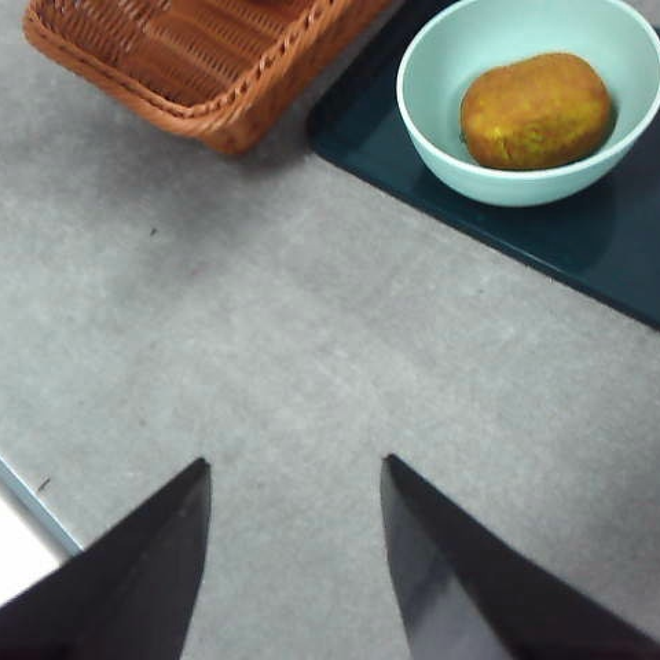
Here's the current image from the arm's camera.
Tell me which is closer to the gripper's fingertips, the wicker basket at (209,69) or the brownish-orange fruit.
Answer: brownish-orange fruit
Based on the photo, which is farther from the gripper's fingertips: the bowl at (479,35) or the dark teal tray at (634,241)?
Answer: bowl
